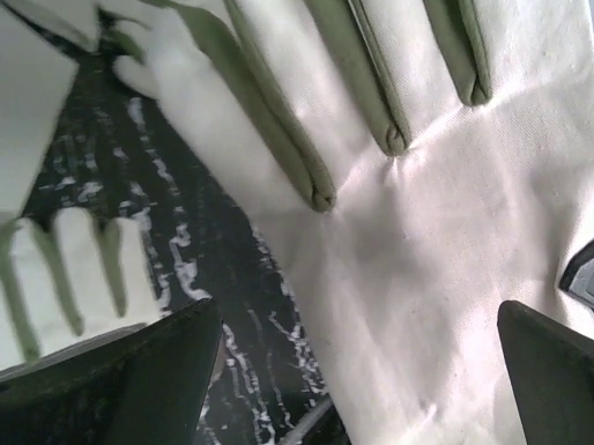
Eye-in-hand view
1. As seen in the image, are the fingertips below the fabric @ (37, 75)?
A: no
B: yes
B
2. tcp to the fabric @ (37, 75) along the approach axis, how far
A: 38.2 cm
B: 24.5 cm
B
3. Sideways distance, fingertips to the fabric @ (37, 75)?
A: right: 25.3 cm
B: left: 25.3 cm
B
